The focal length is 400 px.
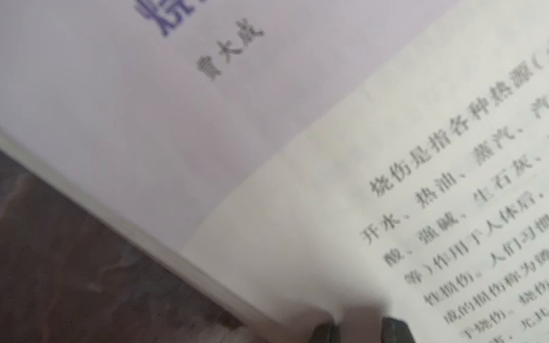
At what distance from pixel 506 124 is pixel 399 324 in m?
0.048

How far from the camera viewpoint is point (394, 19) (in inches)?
2.42

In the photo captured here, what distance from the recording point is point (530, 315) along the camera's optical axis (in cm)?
9.5

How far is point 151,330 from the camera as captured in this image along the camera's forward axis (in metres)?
0.100

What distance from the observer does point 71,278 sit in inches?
3.67

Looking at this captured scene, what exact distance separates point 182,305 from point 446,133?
0.219ft

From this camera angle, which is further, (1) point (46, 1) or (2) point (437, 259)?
(2) point (437, 259)

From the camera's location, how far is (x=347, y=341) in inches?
4.00

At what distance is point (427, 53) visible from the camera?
0.064 meters

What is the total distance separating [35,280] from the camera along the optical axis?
9.3 centimetres

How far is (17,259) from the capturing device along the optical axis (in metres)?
0.090

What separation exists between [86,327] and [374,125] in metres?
0.072

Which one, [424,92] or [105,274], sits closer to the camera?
[424,92]

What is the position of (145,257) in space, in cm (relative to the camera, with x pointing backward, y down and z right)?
(-9.3, 1.6, -2.5)

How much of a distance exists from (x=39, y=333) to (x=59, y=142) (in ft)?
0.132

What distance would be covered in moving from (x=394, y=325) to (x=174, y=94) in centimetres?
6.5

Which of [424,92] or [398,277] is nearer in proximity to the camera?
[424,92]

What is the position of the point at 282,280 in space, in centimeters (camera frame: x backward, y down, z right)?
(-9.2, 2.1, 0.3)

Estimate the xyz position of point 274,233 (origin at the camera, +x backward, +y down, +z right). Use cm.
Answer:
(-8.6, 1.1, 0.1)

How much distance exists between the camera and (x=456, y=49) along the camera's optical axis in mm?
63
